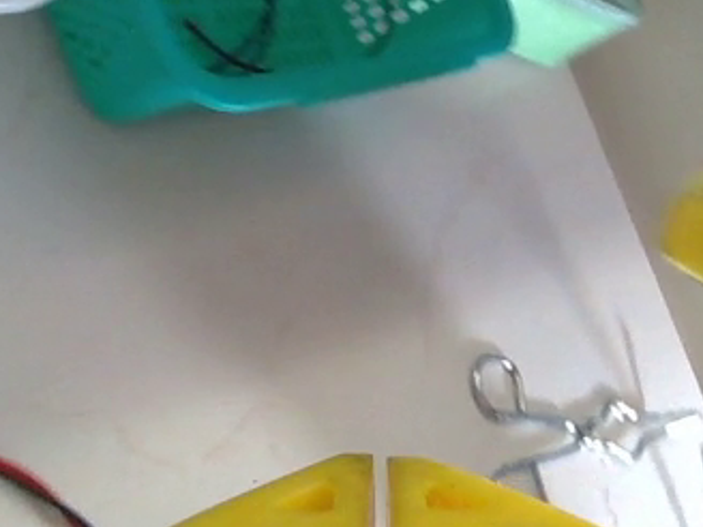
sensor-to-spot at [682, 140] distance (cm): 77
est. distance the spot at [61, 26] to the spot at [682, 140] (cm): 59
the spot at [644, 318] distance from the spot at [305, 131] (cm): 36
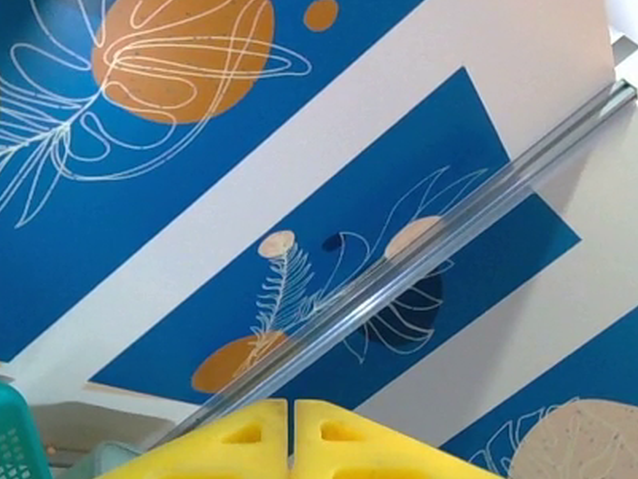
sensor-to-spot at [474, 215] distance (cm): 93
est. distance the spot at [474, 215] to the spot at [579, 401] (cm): 28
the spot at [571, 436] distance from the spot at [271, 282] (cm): 43
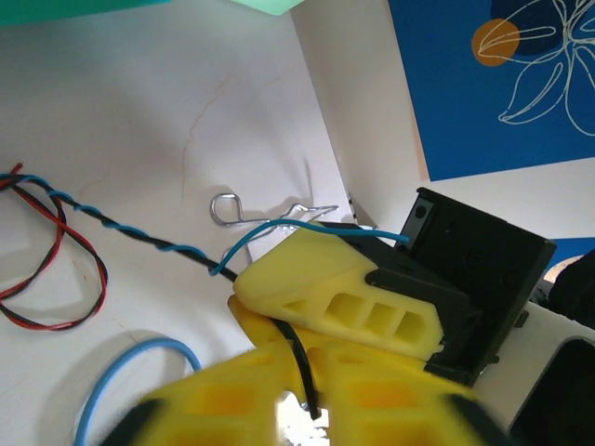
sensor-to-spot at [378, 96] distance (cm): 63
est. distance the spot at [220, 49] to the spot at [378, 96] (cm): 30
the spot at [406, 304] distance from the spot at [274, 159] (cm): 43
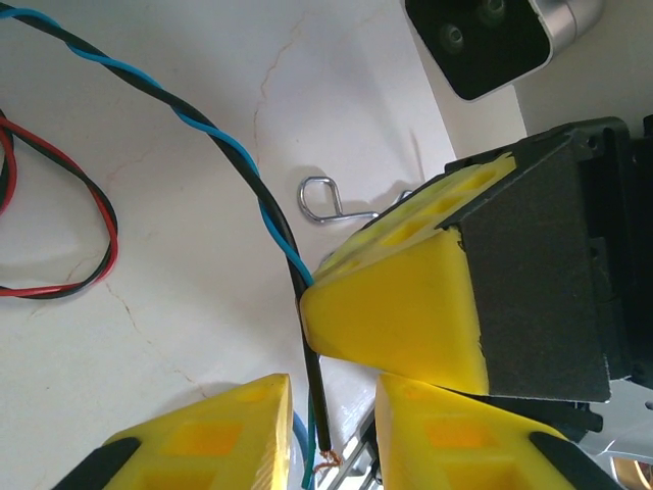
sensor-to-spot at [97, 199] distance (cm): 22
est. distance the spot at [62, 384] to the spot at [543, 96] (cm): 24
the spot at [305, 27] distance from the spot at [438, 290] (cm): 35
